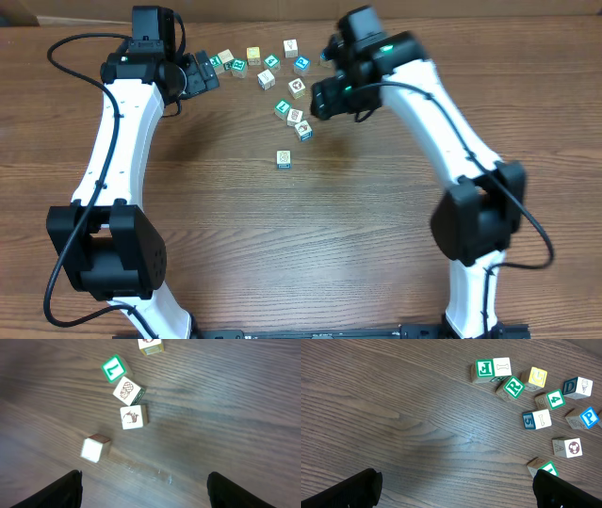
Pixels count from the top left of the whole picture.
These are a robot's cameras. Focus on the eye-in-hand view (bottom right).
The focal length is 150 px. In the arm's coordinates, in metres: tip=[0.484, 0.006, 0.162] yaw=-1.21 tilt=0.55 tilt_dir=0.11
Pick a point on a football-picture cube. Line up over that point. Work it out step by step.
Football-picture cube: pixel (573, 447)
Spot straight below the gripper: (436, 450)
Error right in the image ≈ 0.233 m
Error up in the image ≈ 0.006 m
Image right, in the arm's axes = (cos(yaw), sin(yaw)) = (cos(-1.21), sin(-1.21)) = (0.353, -0.936)
Image up, in the arm's axes = (-sin(yaw), cos(yaw)) = (0.936, 0.353)
Move = error right × image right + error up × image up = 0.233 × (0.353, -0.936) + 0.006 × (0.936, 0.353) = (0.088, -0.216) m
Target = tip + move = (0.484, 0.006) + (0.088, -0.216) = (0.572, -0.210) m
Distance to move = √(0.088² + (-0.216)²) = 0.233 m
Lined up before moving (within 0.02 m)? 0.233 ≥ 0.02, so no
